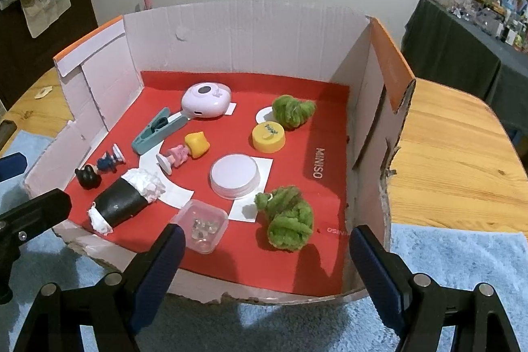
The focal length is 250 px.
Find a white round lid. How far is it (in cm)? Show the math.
Location: (234, 175)
Edges: (211, 186), (258, 165)
Size in pixels = sqrt((258 - 211)^2 + (186 - 165)^2) = 51 px
True size: about 4.0 cm
Distance from the camera = focal length * true size / size in pixels = 250 * 4.0 / 51 = 19.6 cm
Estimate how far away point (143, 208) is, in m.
0.182
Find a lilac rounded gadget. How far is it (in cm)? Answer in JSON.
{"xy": [206, 100], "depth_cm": 24.0}
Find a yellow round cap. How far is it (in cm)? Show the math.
Location: (268, 137)
Edges: (251, 137), (285, 137)
Size in pixels = 285 - 251 = 34 px
True size: about 3.0 cm
Distance from the camera = focal length * true size / size in pixels = 250 * 3.0 / 34 = 22.1 cm
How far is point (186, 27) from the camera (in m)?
0.234
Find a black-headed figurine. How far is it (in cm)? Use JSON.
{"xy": [89, 177], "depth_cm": 18.2}
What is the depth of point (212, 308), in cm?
14.0
